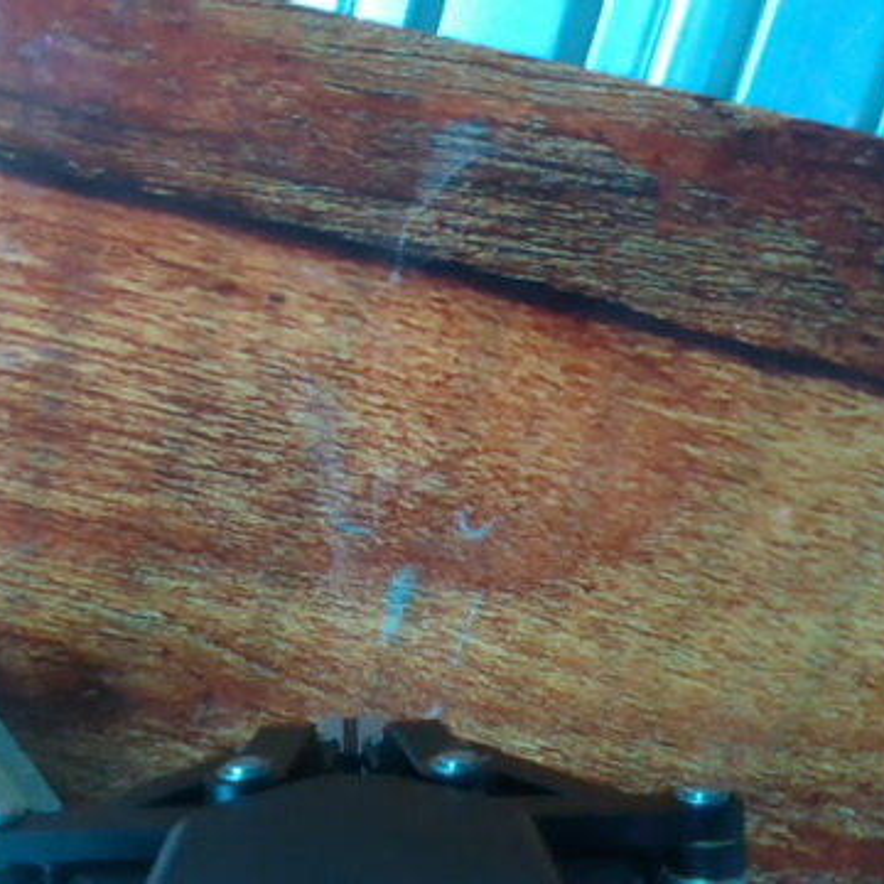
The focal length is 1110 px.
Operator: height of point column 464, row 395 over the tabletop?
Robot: 0.0 inches
